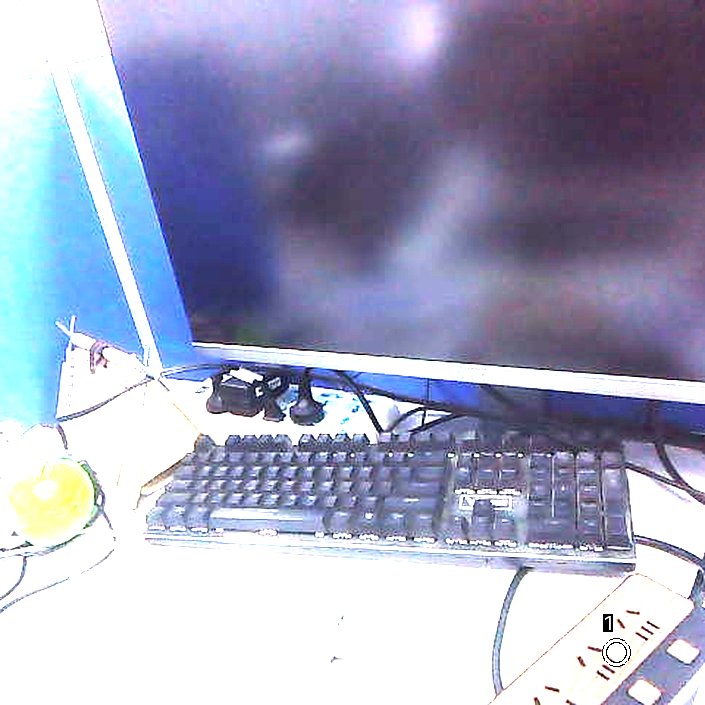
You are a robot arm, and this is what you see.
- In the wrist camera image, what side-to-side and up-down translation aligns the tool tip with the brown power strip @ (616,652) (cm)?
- 18.6 cm to the right and 29.5 cm down.
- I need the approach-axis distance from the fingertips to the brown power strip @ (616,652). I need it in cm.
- 19.8 cm.
